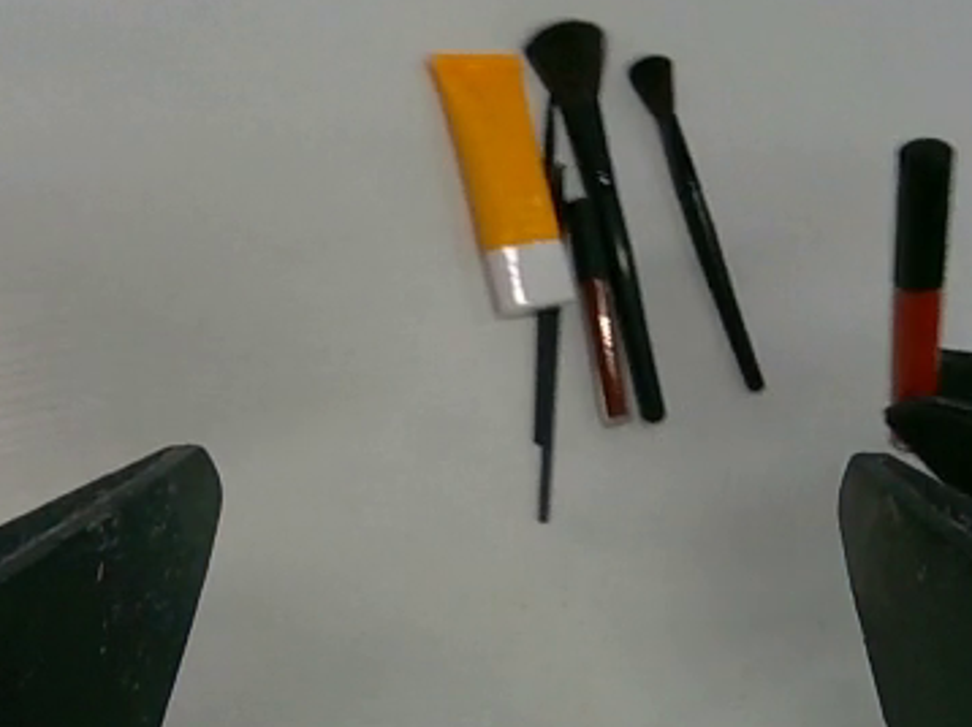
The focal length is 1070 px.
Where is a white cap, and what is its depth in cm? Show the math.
Position in the image: (528, 275)
Opposite edges: (490, 286), (569, 267)
Size in pixels = √((569 − 490)² + (286 − 267)²) = 81 px
True size ≈ 3.6 cm
Depth = focal length × true size ÷ size in pixels = 1070 × 3.6 ÷ 81 = 47.6 cm
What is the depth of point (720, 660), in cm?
48.4
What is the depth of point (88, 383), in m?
0.35
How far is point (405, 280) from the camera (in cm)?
42.8
